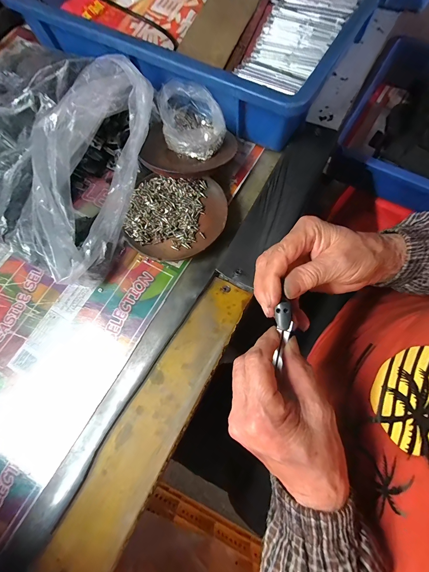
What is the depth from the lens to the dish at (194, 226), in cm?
28.8
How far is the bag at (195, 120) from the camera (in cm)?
29.8
